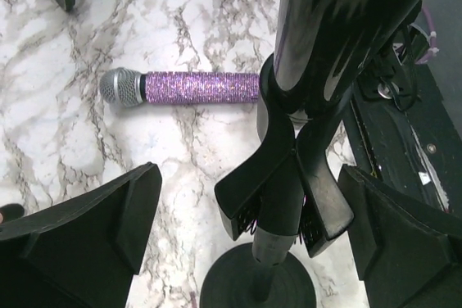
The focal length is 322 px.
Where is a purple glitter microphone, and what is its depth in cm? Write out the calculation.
Position in the image: (194, 87)
Opposite edges: (178, 72), (178, 104)
Apparent size = 104 - 72 = 32 px
Physical size ~ 4.0 cm
Distance from the camera = focal length * physical size / apparent size = 322 * 4.0 / 32 = 40.2 cm
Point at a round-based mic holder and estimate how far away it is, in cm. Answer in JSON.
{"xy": [256, 293], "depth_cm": 29.4}
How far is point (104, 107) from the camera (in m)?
0.418
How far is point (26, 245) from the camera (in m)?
0.066
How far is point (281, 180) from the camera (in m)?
0.123
